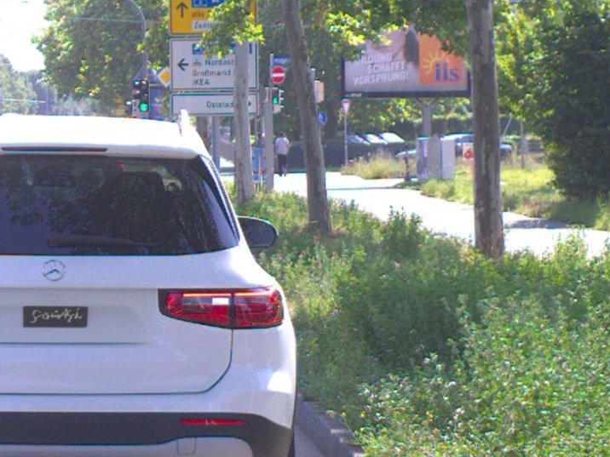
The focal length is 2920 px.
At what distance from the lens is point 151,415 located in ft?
33.3

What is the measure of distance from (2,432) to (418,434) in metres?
3.34

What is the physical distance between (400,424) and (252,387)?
3.32 meters

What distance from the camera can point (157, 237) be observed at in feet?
33.8

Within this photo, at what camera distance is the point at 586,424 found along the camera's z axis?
32.6 feet

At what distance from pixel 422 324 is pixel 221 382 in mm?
6699

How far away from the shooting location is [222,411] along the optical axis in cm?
1021

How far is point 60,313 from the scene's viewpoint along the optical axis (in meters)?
10.2

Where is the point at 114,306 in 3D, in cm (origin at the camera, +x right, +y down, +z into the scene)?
(-67, 27, 1022)

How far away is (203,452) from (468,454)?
218 centimetres

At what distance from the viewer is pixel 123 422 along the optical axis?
10.1m

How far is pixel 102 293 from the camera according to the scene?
10.2 m

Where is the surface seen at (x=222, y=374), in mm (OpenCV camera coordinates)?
(-287, 507, 10256)

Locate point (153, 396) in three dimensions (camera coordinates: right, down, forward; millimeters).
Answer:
(-527, 583, 10186)

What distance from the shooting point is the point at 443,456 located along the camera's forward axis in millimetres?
12644

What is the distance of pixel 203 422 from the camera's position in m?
10.2

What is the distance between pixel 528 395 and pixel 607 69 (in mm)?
43564
